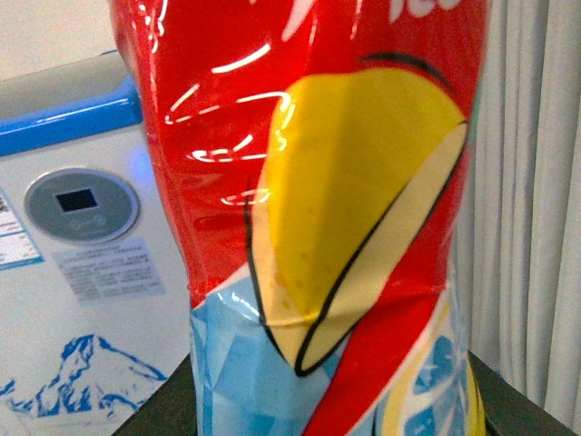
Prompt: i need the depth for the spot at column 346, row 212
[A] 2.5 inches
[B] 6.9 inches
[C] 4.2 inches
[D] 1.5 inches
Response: [A] 2.5 inches

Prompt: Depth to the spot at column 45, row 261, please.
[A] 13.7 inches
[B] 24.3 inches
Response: [A] 13.7 inches

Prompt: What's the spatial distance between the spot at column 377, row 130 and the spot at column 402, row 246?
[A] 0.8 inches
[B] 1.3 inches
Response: [A] 0.8 inches

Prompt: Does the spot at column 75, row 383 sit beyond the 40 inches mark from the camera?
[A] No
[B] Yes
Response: [A] No

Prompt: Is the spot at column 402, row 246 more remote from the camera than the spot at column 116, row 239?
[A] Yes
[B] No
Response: [B] No

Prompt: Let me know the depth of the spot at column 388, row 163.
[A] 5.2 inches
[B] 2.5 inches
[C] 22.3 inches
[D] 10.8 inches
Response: [B] 2.5 inches

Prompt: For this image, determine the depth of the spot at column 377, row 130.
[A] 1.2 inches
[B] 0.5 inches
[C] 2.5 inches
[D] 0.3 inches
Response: [C] 2.5 inches

